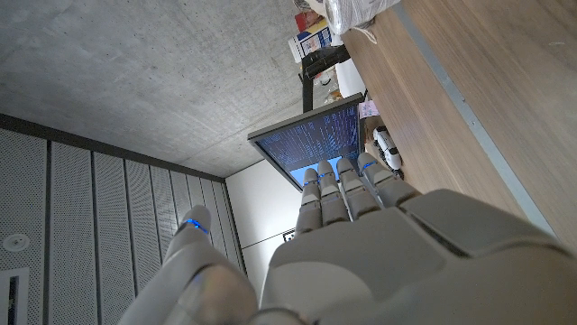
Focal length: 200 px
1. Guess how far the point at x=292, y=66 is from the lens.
139.6 cm
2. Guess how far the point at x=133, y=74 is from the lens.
107.5 cm
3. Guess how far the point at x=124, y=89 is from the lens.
113.0 cm
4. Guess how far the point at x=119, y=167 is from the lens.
145.9 cm
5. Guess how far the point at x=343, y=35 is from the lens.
55.5 cm
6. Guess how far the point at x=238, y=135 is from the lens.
190.3 cm
